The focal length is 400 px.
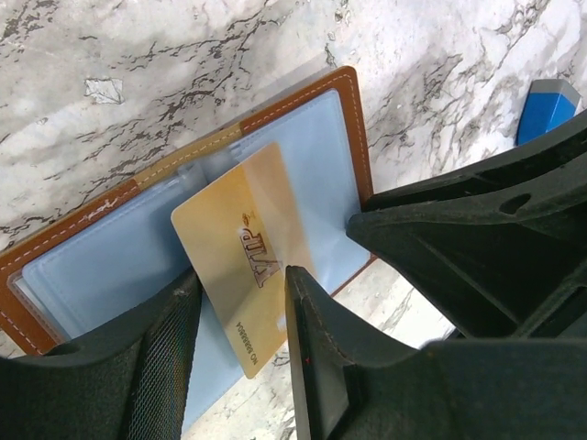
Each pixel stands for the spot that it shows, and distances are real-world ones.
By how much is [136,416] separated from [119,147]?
89 mm

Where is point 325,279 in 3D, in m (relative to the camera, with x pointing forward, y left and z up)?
(0.199, -0.015, -0.029)

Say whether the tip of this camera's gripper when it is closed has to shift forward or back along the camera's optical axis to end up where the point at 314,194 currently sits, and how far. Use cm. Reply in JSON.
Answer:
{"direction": "forward", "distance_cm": 3.0}

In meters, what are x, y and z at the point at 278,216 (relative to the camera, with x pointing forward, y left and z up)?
(0.163, 0.006, 0.001)

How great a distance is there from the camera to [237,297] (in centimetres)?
15.1

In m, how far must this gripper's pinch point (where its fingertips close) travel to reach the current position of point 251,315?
0.02

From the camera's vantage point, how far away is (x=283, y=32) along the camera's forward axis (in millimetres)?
160

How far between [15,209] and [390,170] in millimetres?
181

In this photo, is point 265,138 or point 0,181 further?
point 265,138

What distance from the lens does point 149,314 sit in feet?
0.30

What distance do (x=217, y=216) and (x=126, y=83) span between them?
5.3 centimetres

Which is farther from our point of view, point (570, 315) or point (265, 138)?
point (265, 138)

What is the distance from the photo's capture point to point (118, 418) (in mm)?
60

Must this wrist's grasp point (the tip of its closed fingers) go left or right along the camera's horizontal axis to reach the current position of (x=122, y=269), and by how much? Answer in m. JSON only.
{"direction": "left", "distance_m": 0.040}

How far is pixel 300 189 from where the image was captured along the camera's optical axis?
0.17m

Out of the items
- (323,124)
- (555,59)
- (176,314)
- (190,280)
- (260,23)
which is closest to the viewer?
(176,314)

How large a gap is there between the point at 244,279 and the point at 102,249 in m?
0.05

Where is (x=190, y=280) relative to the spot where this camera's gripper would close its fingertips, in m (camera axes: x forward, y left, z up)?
(-0.022, 0.014, 0.001)

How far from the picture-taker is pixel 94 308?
0.13m

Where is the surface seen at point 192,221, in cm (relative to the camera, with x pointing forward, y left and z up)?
(12.9, 3.4, 0.0)

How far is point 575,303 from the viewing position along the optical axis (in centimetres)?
12.3

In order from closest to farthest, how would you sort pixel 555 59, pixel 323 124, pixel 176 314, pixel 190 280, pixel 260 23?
1. pixel 176 314
2. pixel 190 280
3. pixel 260 23
4. pixel 323 124
5. pixel 555 59

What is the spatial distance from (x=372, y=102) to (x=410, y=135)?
3.9 cm

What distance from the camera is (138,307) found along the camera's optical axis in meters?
0.10

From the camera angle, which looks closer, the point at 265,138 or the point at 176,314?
the point at 176,314

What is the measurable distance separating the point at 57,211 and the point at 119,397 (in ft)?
0.27

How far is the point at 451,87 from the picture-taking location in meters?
0.25
